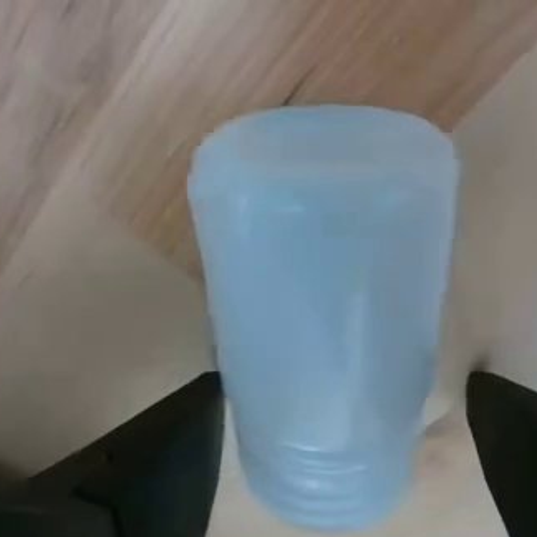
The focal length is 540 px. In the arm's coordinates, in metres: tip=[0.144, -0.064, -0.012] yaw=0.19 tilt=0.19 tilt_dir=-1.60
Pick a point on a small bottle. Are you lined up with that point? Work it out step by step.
Small bottle: pixel (324, 181)
Where the gripper would land: (347, 398)
Offset right in the image ≈ -0.006 m
Offset up in the image ≈ 0.047 m
Image right, in the arm's axes = (cos(yaw), sin(yaw)) = (cos(0.19), sin(0.19)) = (0.982, 0.189)
Image up, in the arm's axes = (-sin(yaw), cos(yaw)) = (-0.189, 0.982)
Move = offset right × image right + offset up × image up = -0.006 × (0.982, 0.189) + 0.047 × (-0.189, 0.982) = (-0.015, 0.045) m
New position = tip + move = (0.144, -0.064) + (-0.015, 0.045) = (0.129, -0.019) m
Length of the move = √((-0.015)² + 0.045²) = 0.047 m
Lined up (within 0.02 m)? 0.047 ≥ 0.02, so no
